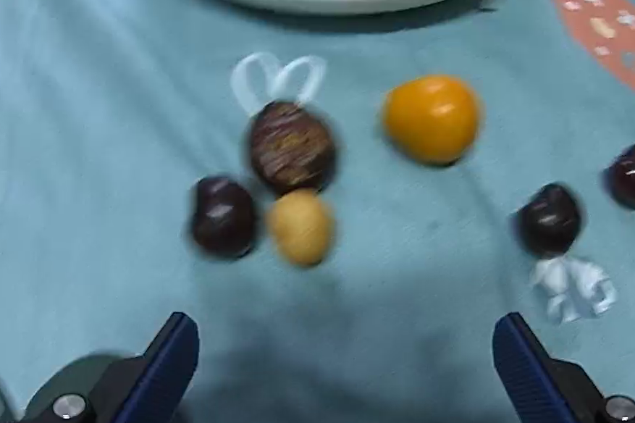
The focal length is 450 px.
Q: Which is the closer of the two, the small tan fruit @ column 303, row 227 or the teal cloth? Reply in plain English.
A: I'd say the small tan fruit.
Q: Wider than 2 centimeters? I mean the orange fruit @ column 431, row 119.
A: Yes
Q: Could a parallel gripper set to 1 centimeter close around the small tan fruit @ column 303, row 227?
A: No
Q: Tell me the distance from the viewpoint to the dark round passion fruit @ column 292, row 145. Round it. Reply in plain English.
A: Maybe 18 centimeters.
